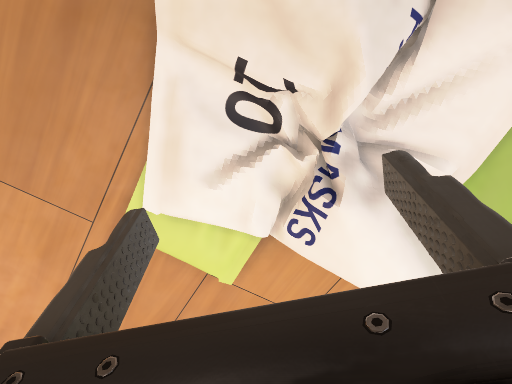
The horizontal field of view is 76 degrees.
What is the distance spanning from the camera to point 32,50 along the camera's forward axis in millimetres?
275

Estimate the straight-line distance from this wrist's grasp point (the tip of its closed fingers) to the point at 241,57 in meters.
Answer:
0.14

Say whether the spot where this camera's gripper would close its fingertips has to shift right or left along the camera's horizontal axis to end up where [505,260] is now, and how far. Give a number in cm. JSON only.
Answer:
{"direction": "right", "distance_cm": 5.4}

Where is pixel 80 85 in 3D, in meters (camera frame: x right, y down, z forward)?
(-0.155, -0.094, 0.288)

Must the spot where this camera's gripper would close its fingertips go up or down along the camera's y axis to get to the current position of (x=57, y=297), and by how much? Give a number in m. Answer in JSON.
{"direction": "down", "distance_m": 0.031}

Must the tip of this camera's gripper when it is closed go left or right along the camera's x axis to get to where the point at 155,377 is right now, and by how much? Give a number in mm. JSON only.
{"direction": "left", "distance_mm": 21}

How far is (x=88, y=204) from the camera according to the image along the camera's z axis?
34.5cm

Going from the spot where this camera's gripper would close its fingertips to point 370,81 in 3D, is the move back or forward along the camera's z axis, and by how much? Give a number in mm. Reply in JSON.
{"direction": "forward", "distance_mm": 71}

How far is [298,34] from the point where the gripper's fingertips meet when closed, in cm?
12.5

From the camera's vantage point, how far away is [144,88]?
289mm

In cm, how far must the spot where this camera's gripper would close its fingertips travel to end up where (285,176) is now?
15.8

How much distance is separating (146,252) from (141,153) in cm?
19.4

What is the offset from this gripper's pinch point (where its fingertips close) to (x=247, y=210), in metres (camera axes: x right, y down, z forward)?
(-0.011, 0.014, 0.161)

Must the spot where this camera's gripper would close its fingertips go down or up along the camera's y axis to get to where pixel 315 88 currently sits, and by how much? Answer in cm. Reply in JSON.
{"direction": "up", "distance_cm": 8.3}

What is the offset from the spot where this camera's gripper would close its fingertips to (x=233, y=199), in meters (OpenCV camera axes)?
(-0.024, 0.003, 0.156)

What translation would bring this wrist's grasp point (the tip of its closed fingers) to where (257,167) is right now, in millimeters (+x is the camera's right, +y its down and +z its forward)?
(-2, -25, 137)

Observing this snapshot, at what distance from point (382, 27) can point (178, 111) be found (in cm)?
17.0

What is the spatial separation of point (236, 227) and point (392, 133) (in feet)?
0.56

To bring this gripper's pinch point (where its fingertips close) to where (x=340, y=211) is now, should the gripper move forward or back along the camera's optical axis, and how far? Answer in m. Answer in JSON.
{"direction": "forward", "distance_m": 0.109}

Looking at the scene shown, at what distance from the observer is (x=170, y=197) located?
321 mm
